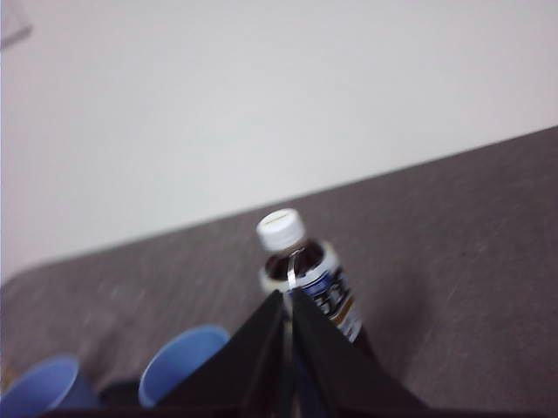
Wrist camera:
Q1. Is the gripper horizontally offset to the right of the cups?
A1. yes

Q2. Is the tool center point of the end effector to the right of the dark bottle?
A2. no

Q3. With respect to the image's vertical axis, is the cups displaced down or up from the dark bottle?
A3. down

